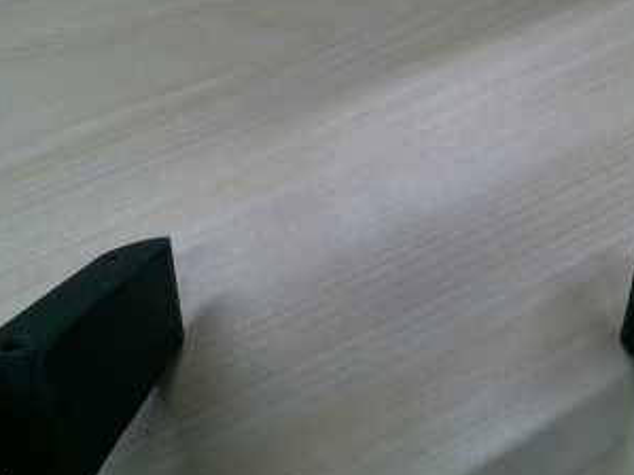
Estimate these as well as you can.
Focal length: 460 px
<question>When you look at this photo, can you tell me which of the two, the point at (312, 261) or the point at (406, 75), is positioned farther away from the camera that took it?</question>
<answer>the point at (406, 75)</answer>
<question>When you look at this photo, can you tell me which of the two, the point at (620, 202) or the point at (87, 406), is positioned farther away from the camera that took it?</question>
<answer>the point at (620, 202)</answer>
<question>When you look at this photo, can you tell me which of the two, the point at (319, 327) or the point at (452, 130), is positioned farther away from the camera that took it?</question>
<answer>the point at (452, 130)</answer>
<question>How far away from the viewer does the point at (202, 427) sit?</question>
<answer>12.8 centimeters</answer>
<question>What's the length of the vector from the point at (452, 130) to the point at (620, 202)?</question>
<answer>6.2 centimeters</answer>
